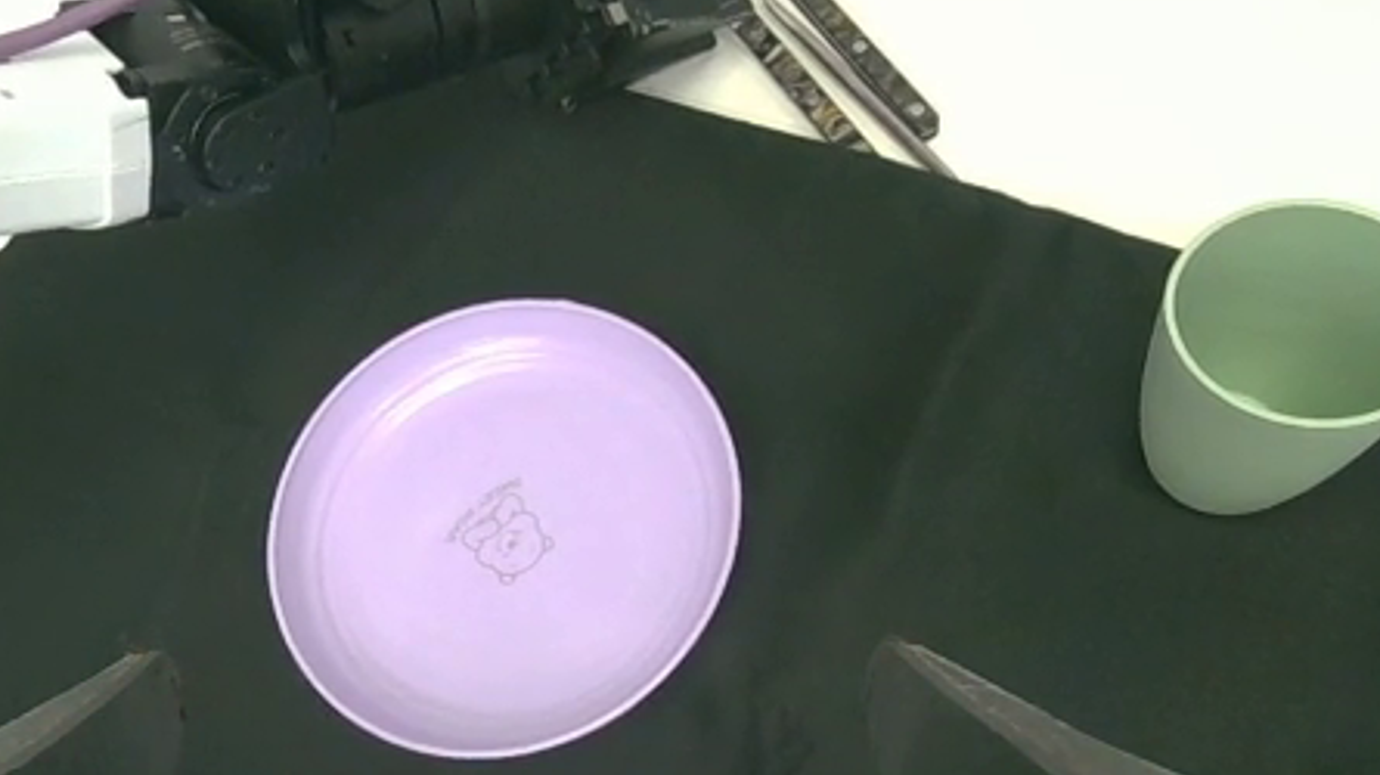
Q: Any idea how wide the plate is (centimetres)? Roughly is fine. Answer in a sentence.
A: It measures about 20 centimetres.
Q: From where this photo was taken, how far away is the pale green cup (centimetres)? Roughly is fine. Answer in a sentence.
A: I'd say 41 centimetres.
